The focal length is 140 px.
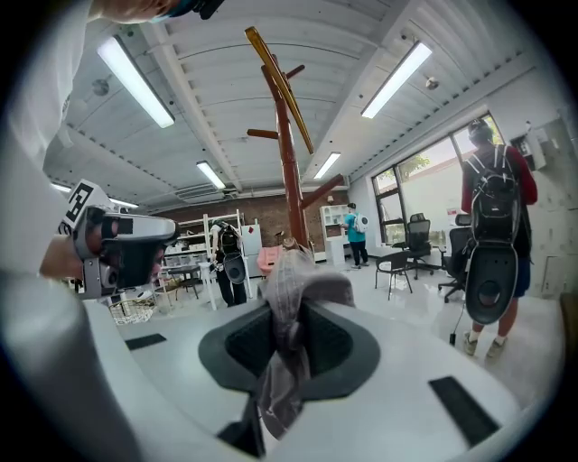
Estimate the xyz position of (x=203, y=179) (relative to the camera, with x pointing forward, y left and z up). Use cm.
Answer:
(327.6, 243.1, 145.1)

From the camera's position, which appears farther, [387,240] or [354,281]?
[387,240]

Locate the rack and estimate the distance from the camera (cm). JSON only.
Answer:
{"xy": [287, 154], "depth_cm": 26.5}

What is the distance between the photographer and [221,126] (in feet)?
5.76

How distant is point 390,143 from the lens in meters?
2.55

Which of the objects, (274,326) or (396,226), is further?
(396,226)

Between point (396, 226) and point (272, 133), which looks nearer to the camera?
point (272, 133)

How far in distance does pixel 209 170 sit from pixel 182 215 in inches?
112.42

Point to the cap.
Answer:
(298, 281)

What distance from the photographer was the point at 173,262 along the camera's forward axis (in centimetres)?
341.1

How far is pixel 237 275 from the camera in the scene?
2.00 metres

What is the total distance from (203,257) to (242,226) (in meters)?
1.54

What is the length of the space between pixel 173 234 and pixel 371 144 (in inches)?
151.93

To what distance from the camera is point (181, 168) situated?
250.4cm

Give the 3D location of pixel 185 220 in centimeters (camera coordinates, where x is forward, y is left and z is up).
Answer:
(405.5, 367.7, 37.2)

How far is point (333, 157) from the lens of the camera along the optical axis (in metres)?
2.57

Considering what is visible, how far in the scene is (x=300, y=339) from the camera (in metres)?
0.09

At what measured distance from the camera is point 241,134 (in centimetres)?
205.5

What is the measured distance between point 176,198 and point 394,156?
6574mm
